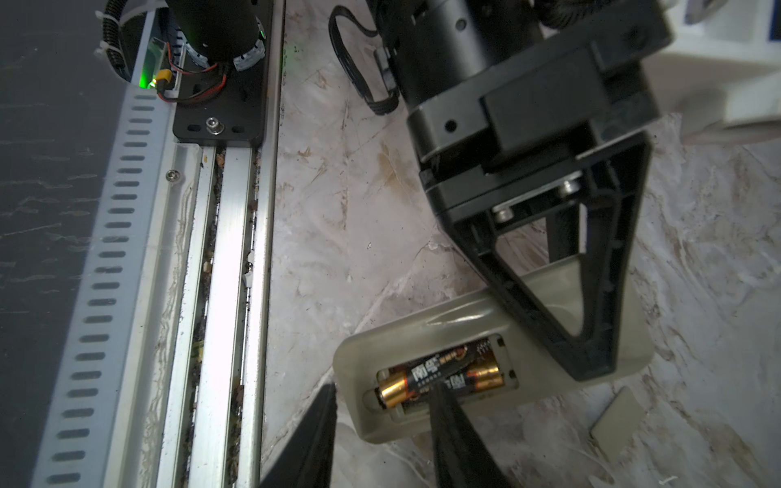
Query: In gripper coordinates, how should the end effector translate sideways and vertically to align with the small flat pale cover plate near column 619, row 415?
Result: 0.191 m right and 0.130 m down
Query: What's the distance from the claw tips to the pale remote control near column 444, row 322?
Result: 0.041 m
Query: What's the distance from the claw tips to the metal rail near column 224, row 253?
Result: 0.180 m
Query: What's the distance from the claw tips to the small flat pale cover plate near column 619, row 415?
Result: 0.243 m
